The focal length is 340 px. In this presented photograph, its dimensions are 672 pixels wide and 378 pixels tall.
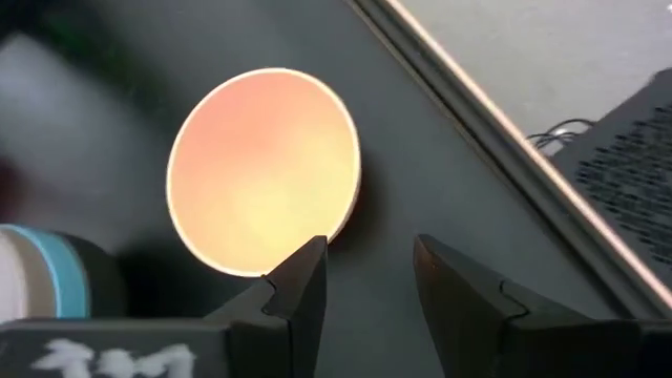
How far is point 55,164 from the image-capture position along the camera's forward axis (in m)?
0.396

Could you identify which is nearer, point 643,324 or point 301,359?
point 643,324

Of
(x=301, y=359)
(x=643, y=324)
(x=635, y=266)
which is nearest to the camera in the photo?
(x=643, y=324)

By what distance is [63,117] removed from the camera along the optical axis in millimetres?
405

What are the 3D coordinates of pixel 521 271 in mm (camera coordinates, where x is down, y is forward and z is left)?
(59, 253, -135)

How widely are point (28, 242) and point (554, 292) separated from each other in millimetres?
391

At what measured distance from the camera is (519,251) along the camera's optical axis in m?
0.256

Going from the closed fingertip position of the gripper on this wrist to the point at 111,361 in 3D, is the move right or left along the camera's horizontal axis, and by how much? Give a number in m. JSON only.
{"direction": "left", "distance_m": 0.035}

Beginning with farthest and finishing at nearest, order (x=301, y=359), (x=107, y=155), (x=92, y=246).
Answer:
(x=107, y=155) > (x=92, y=246) > (x=301, y=359)

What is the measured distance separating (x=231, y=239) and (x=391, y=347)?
0.491 ft

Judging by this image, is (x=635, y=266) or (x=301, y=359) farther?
(x=635, y=266)

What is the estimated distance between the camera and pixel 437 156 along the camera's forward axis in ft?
0.947

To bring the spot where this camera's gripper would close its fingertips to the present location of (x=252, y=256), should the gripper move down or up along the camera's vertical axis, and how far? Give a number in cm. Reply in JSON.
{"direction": "down", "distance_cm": 3.0}

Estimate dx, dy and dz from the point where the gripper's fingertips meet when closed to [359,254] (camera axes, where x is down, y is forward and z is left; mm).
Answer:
(34, 180, -6)

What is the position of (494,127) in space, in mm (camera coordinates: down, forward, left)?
(-52, 277, -126)

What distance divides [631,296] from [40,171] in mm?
583

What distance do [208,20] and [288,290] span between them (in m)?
0.387

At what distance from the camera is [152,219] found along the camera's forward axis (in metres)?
0.348

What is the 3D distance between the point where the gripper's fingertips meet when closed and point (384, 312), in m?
0.183

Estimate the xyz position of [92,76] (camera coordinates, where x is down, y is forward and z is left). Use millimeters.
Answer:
(-138, 404, 294)

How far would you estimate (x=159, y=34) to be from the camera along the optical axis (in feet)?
1.260

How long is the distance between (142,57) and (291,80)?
0.237 meters

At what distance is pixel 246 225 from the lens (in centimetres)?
28.1

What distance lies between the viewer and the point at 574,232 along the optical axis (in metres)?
0.245

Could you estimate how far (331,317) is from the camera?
0.927ft

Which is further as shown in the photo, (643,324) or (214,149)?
(214,149)

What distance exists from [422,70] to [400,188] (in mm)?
105
